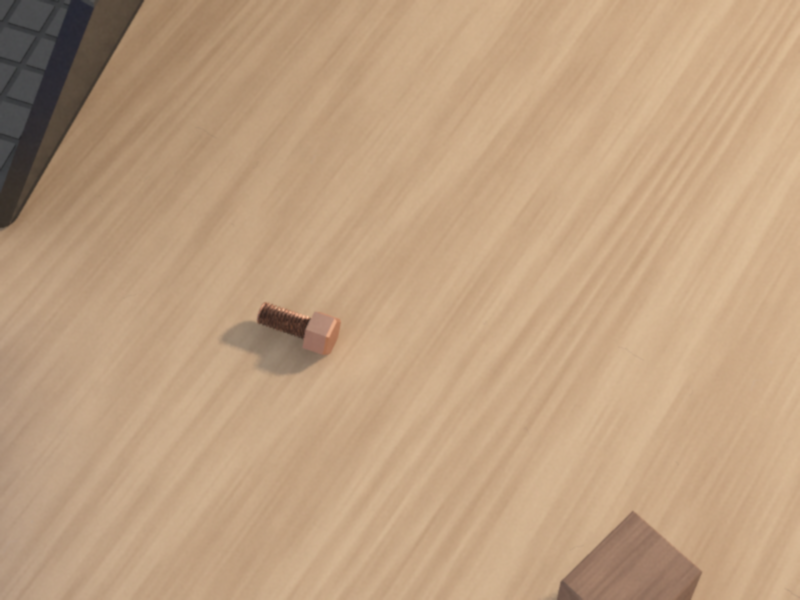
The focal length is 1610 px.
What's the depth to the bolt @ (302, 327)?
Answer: ~65.5 cm
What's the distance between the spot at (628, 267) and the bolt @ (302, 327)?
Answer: ~14.1 cm
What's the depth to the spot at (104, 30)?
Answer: ~62.3 cm
